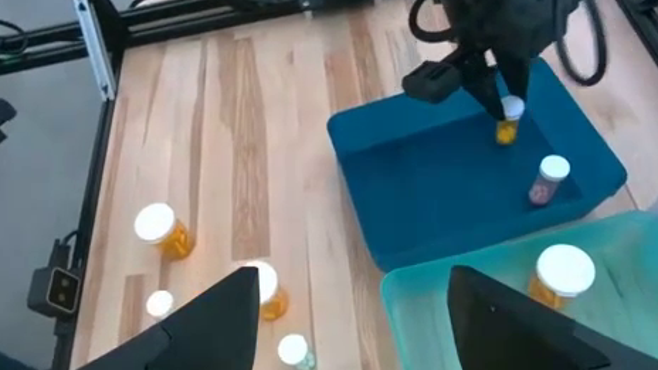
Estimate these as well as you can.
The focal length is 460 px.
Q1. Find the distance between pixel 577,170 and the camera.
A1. Roughly 505 mm from the viewpoint.

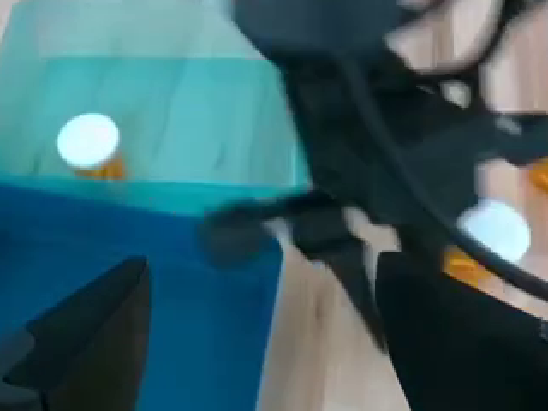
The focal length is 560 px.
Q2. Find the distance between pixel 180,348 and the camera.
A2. Roughly 396 mm from the viewpoint.

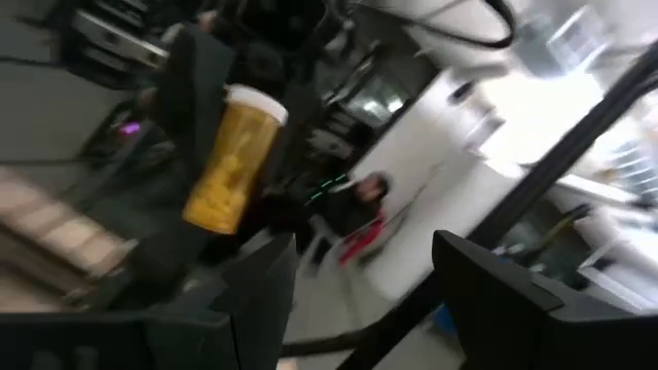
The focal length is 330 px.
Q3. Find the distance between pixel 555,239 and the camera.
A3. Roughly 3857 mm from the viewpoint.

